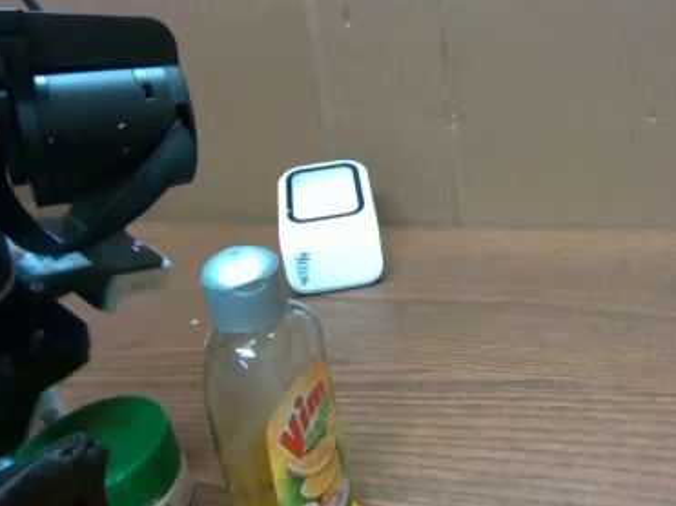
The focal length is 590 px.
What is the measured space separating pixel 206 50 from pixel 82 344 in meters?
0.488

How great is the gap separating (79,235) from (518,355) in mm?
295

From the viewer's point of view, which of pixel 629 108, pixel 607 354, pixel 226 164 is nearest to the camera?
pixel 607 354

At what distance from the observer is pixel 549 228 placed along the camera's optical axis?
603 mm

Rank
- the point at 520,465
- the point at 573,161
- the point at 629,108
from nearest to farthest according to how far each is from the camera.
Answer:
the point at 520,465
the point at 629,108
the point at 573,161

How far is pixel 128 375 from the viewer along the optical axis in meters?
0.485

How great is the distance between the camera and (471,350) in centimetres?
43.2

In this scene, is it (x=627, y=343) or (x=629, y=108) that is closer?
(x=627, y=343)

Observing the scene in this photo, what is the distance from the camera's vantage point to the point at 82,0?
2.378 ft

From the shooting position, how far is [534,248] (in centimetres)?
56.8

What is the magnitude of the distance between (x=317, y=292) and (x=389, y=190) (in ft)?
0.571

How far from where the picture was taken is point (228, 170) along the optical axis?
29.42 inches

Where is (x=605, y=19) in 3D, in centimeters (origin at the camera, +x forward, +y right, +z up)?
(50.1, 24.0, 21.1)

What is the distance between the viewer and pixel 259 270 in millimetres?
235

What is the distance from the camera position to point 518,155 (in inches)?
23.18

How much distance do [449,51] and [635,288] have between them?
0.287 m

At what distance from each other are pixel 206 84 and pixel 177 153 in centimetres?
50.1

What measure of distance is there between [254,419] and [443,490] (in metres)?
0.134

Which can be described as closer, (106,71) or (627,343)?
(106,71)

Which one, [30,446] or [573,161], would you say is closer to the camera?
[30,446]

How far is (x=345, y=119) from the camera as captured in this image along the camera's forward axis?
65.2cm

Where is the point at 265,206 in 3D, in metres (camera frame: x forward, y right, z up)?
(0.749, -0.087, 0.057)

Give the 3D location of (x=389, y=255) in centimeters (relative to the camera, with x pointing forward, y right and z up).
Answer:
(60.6, 5.4, -0.3)
